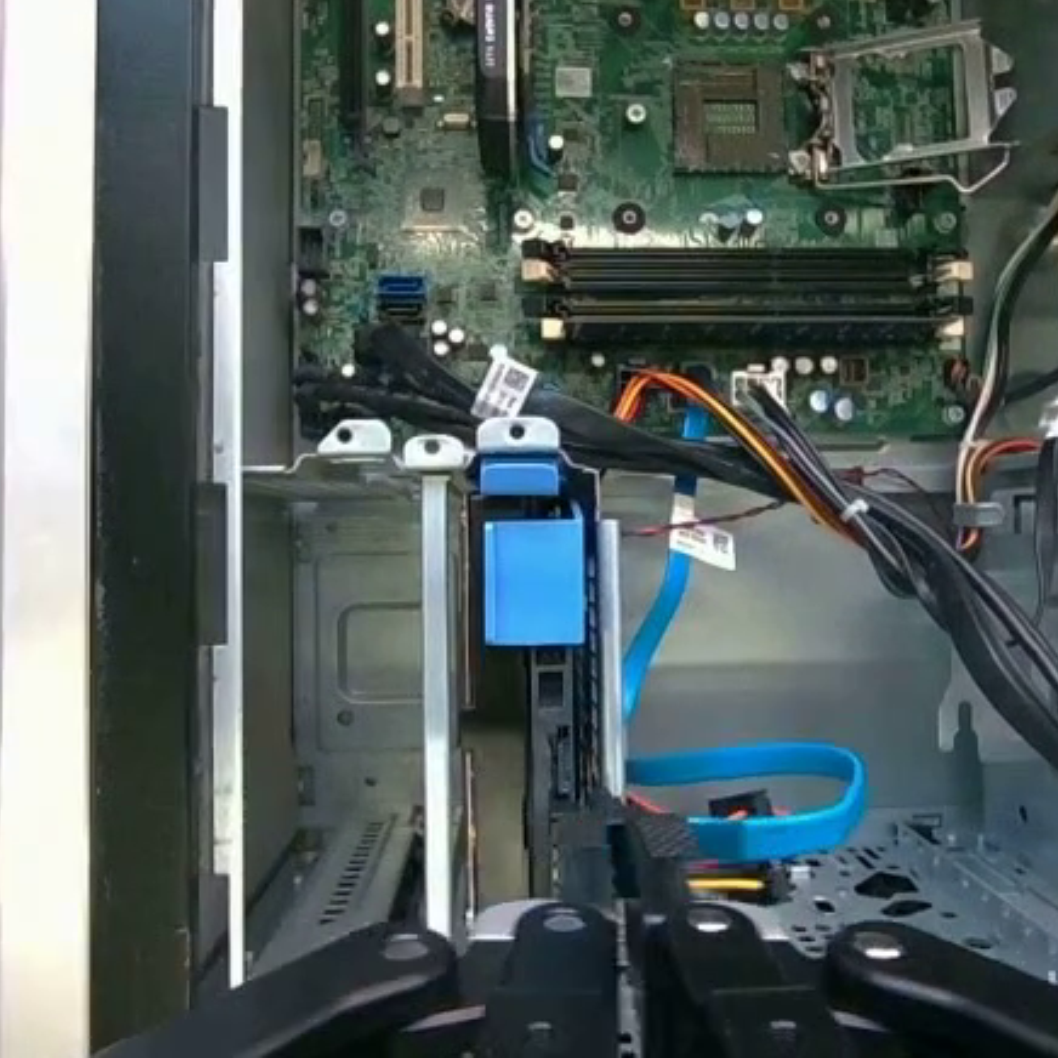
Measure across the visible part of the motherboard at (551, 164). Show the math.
Actual size: about 23.7 cm
Edges: (300, 163), (957, 167)
Size in the image = sqrt((957 - 300)^2 + (167 - 163)^2) = 657 px
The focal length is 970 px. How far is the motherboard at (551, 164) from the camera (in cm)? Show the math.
Distance from the camera = focal length * actual size / size in the image = 970 * 23.7 / 657 = 35.0 cm
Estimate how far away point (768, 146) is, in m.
0.353
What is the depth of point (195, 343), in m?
0.186
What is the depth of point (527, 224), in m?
0.347
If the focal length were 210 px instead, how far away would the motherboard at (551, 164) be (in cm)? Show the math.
Distance from the camera = focal length * actual size / size in the image = 210 * 23.7 / 657 = 7.6 cm
